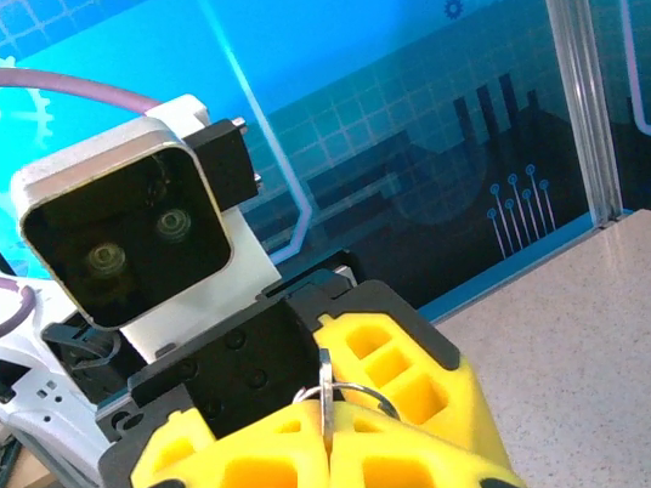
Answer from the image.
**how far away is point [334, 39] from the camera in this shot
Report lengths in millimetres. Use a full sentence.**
The distance between the lens and point [334, 39] is 670 mm.

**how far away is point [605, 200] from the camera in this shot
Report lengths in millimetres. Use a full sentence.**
The distance between the lens and point [605, 200] is 864 mm.

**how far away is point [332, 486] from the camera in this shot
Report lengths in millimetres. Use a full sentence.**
The distance between the lens and point [332, 486] is 62 mm.

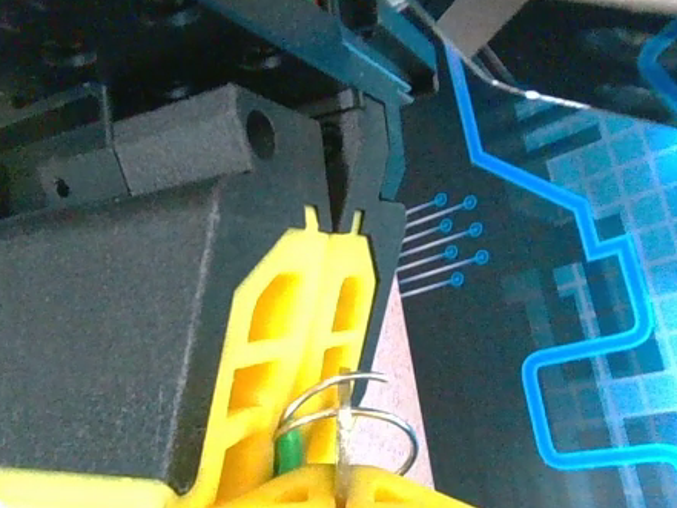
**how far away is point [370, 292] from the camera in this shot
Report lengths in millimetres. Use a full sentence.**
The distance between the lens and point [370, 292] is 102 mm.

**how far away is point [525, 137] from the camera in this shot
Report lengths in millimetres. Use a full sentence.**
The distance between the lens and point [525, 137] is 747 mm.

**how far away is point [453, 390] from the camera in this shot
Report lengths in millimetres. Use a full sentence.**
The distance between the lens and point [453, 390] is 749 mm.

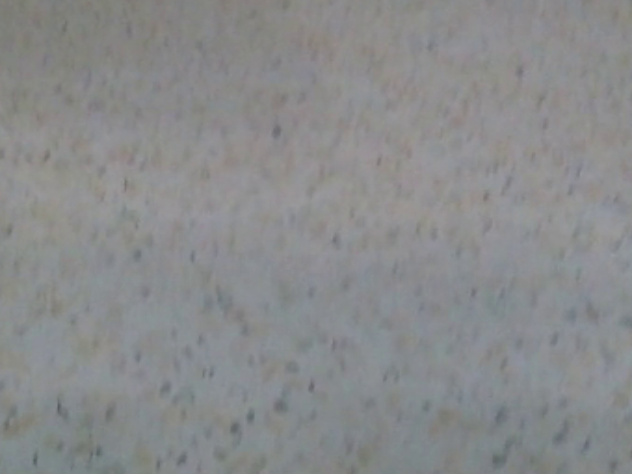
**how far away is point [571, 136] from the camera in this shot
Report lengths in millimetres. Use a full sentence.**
The distance between the lens and point [571, 136] is 246 mm.

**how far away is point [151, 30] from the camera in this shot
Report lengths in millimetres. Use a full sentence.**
The distance between the lens and point [151, 30] is 308 mm.

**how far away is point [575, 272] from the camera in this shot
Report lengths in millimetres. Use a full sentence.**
The distance between the lens and point [575, 272] is 204 mm.

